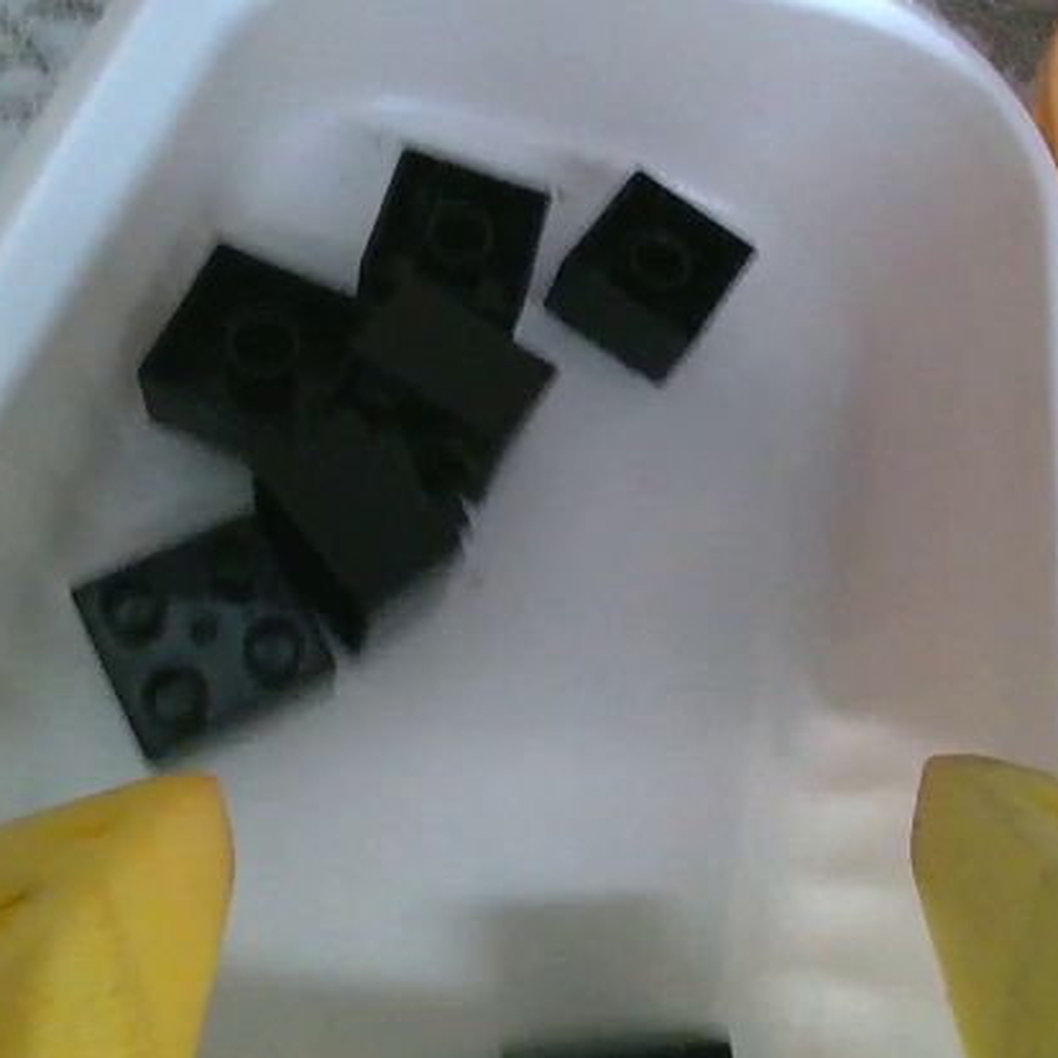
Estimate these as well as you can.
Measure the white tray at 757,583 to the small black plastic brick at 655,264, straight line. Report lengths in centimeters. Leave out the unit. 6.9
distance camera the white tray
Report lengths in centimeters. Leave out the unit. 20.4
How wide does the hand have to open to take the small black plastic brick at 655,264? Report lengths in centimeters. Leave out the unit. 3.0
